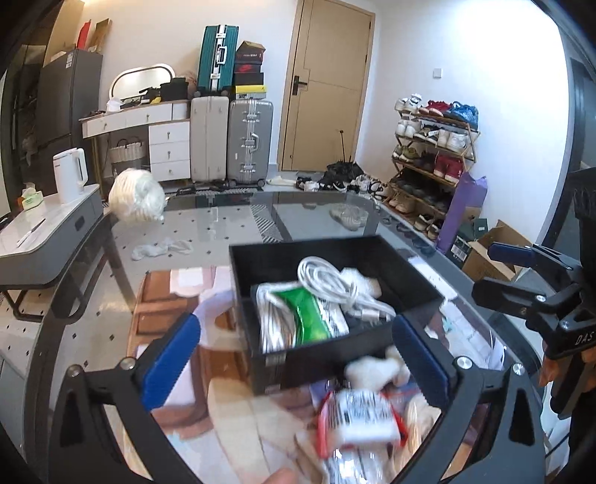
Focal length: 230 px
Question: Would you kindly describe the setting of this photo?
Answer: It is an indoor room in what looks like a home, with a glass table in the foreground.

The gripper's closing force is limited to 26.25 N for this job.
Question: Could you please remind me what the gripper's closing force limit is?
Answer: The closing force limit is 26.25 N.

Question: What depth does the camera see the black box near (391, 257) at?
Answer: 0.246m

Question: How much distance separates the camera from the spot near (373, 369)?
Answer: 0.165m

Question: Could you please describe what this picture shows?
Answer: An open black container holding a coiled white cable and a green packet sits on a table between blue-padded gripper jaws, with suitcases, a door and a rack of shoes in the background.

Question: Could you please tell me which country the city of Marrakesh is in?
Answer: Morocco

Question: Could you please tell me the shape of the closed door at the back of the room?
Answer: A tall rectangle

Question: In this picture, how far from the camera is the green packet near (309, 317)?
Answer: 0.191m

